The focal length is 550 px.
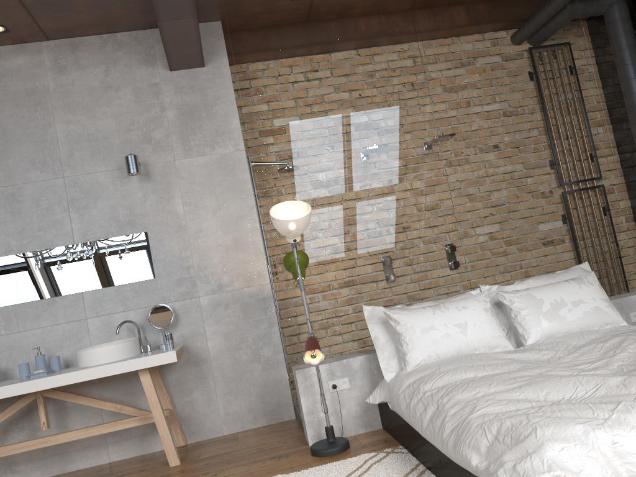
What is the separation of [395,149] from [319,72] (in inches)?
31.6

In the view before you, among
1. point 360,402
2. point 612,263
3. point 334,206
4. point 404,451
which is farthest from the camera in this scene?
point 612,263

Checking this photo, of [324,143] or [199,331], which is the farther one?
[199,331]

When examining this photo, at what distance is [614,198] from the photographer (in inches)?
171

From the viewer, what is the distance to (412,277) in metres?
4.03

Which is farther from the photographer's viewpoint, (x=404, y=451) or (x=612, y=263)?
(x=612, y=263)

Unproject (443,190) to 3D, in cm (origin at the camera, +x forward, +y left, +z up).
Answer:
(413, -94, 36)

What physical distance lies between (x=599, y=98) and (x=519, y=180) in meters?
0.99

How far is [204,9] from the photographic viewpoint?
4.44 meters

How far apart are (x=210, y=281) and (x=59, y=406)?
1462mm

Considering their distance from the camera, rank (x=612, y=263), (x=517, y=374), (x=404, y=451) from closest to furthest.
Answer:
(x=517, y=374)
(x=404, y=451)
(x=612, y=263)

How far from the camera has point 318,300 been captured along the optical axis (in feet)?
12.8

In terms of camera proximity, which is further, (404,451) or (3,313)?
(3,313)

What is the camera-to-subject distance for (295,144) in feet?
13.1

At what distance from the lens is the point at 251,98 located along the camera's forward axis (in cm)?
399

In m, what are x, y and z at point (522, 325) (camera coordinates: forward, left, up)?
(3.50, -1.30, -0.55)

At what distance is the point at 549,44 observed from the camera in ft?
14.4

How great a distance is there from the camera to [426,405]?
2761mm

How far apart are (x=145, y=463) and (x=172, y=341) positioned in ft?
2.87

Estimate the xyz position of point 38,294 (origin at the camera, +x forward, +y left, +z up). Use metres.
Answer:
(4.23, 2.14, -0.43)

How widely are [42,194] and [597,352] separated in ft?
13.2

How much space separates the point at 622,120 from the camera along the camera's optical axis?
17.8 feet

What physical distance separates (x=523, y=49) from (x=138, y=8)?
3024 mm
